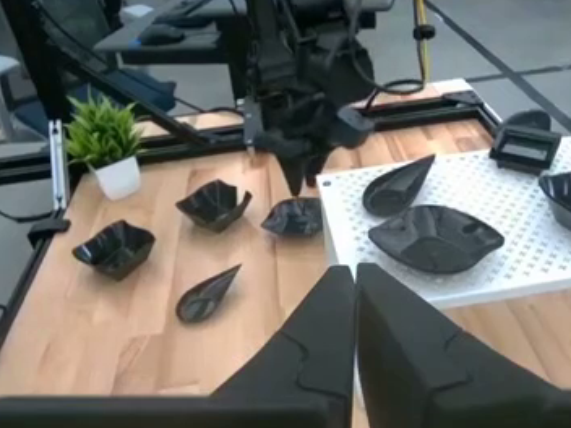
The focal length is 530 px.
[request] How wide is the small green plant at 103,130, so I know how far to open the claw?
(A) 6.9cm
(B) 10.3cm
(C) 15.4cm
[reply] (B) 10.3cm
[request] Need to know the nearer one: the white perforated board at 545,263 or the small green plant at 103,130.
(A) the small green plant
(B) the white perforated board
[reply] (B) the white perforated board
